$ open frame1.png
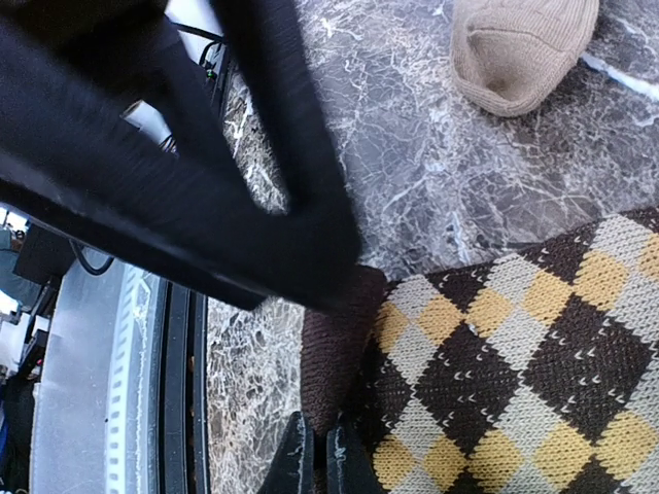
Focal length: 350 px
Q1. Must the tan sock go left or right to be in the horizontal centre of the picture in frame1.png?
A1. Left

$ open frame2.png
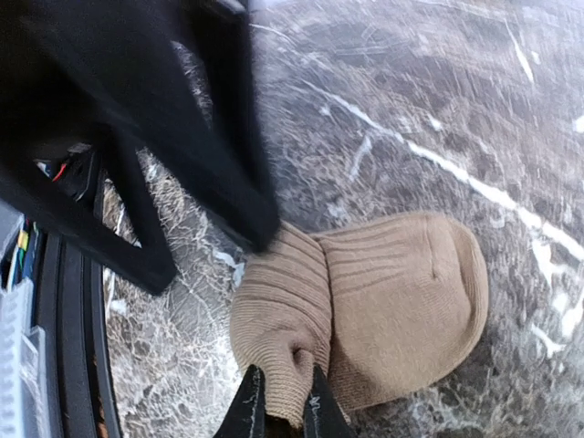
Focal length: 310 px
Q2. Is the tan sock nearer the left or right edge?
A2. Right

